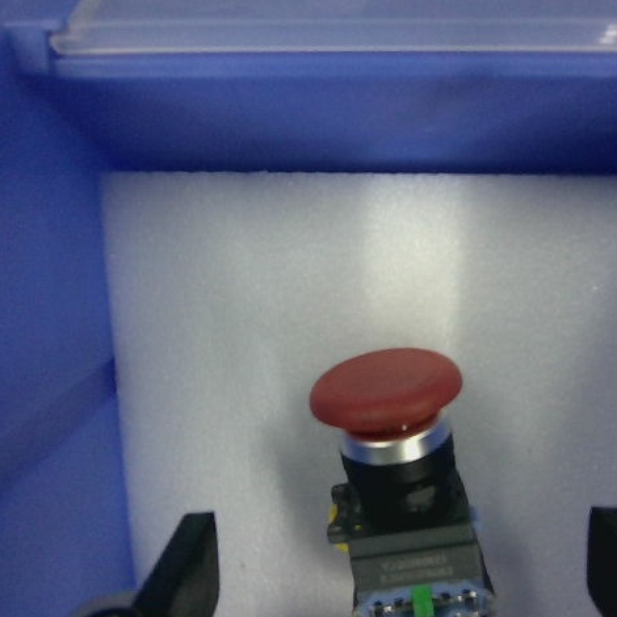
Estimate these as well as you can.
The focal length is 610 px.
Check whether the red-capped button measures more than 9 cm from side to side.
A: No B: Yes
A
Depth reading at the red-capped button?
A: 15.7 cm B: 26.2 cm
A
